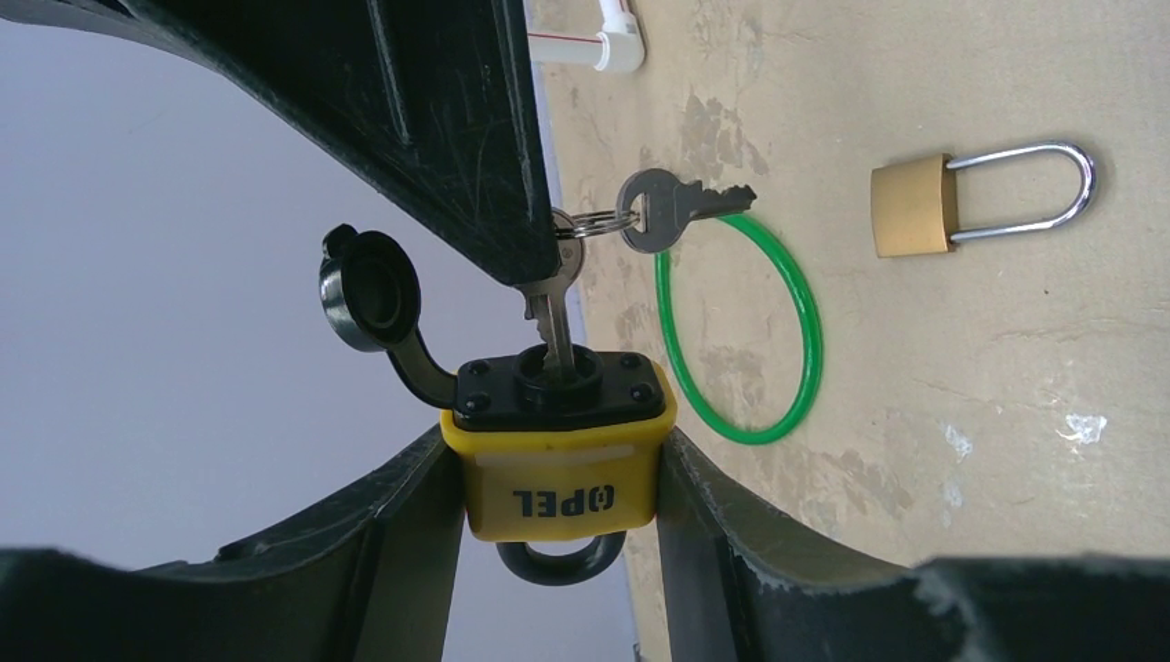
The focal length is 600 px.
The small brass padlock at <912, 186> width, in centimeters? Reply in plain English.
Edge to edge, the small brass padlock at <912, 186> spans 4.5cm.
Distance from camera: which is greater, the small brass padlock at <912, 186> or the thin silver key at <542, 293>? Reply in plain English.
Of the small brass padlock at <912, 186> and the thin silver key at <542, 293>, the camera is farther from the small brass padlock.
